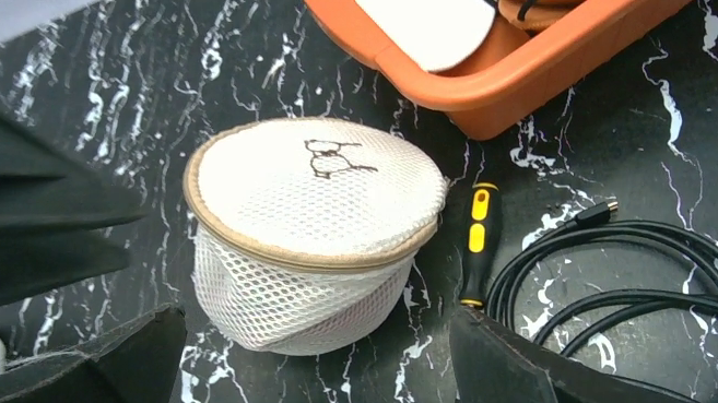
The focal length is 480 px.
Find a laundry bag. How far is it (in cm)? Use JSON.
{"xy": [313, 192], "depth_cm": 25.8}
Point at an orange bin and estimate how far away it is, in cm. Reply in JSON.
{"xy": [522, 69], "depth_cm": 24.7}
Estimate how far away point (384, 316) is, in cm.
31.5
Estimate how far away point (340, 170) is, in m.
0.271
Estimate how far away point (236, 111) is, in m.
0.472
